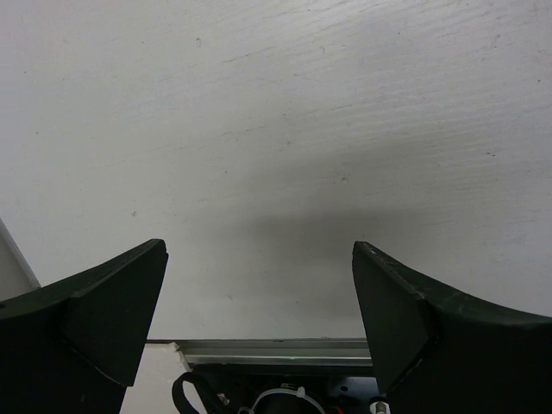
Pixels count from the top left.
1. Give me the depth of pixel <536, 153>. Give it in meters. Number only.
0.183
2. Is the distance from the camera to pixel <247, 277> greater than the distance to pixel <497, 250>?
yes
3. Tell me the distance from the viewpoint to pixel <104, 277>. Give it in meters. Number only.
0.098
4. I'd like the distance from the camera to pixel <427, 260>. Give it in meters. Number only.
0.226
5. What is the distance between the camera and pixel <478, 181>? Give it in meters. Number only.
0.197
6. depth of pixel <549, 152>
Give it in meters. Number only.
0.181
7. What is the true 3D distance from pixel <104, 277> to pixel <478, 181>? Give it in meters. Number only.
0.201
